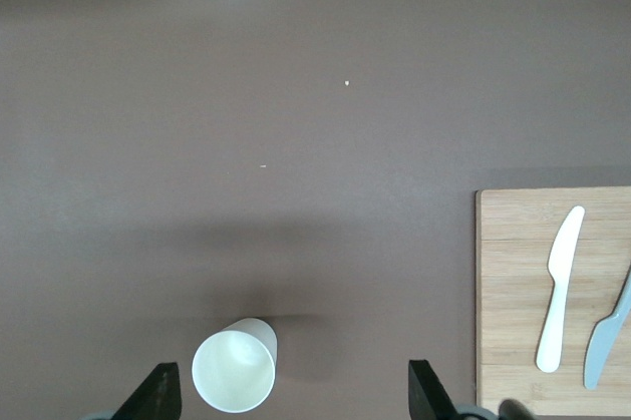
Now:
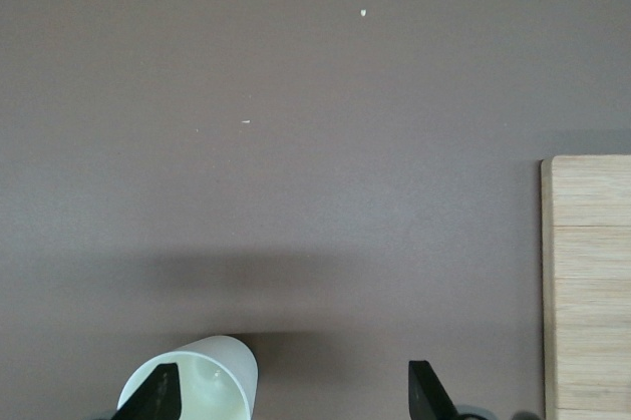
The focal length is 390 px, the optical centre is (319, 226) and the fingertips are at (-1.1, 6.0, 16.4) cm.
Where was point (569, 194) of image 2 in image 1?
[492, 217]
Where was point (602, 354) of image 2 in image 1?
[513, 327]
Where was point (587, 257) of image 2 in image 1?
[504, 261]
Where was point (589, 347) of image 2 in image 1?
[504, 322]
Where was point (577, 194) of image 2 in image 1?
[498, 217]
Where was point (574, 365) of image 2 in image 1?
[493, 335]
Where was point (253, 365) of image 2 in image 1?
[273, 336]
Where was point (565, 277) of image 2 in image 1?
[488, 275]
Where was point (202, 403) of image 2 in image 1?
[240, 362]
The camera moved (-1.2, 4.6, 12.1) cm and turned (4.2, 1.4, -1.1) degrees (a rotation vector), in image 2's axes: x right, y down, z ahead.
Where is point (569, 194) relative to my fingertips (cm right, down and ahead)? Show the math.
Match in image 1: (492, 217)
Lens distortion: small
Without the rotation = (492, 217) rotated by (-4.2, -1.4, 1.1) degrees = (481, 249)
Parallax in x = 481 − 569 = -88 px
Pixels from centre = 481 − 319 = 162 px
Depth = (focal length × move right − pixels from centre × move ahead) / parallax = (390 × (-1.2) − 162 × 12.1) / (-88) = (-468 − 1960.2) / (-88) = -2428.2 / (-88) = 27.6 cm
Right of the camera ≈ 17.9 cm
Down from the camera ≈ -2.2 cm
Offset = (right, down, depth) − fingertips = (17.9, -2.2, 27.6) − (-1.1, 6.0, 16.4) = (19.0, -8.2, 11.2) cm
If I closed now, would that point be between the fingertips? no
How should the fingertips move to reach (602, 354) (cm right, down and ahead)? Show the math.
Match in image 1: (513, 327)
Lens distortion: small
Without the rotation = (513, 327) rotated by (-4.2, -1.4, 1.1) degrees = (503, 360)
Parallax in x = 503 − 602 = -99 px
Pixels from centre = 503 − 319 = 184 px
Depth = (focal length × move right − pixels from centre × move ahead) / parallax = (390 × (-1.2) − 184 × 12.1) / (-99) = (-468 − 2226.4) / (-99) = -2694.4 / (-99) = 27.2 cm
Right of the camera ≈ 20.0 cm
Down from the camera ≈ 9.1 cm
Offset = (right, down, depth) − fingertips = (20.0, 9.1, 27.2) − (-1.1, 6.0, 16.4) = (21.1, 3.1, 10.8) cm
If I closed now, would that point be between the fingertips? no
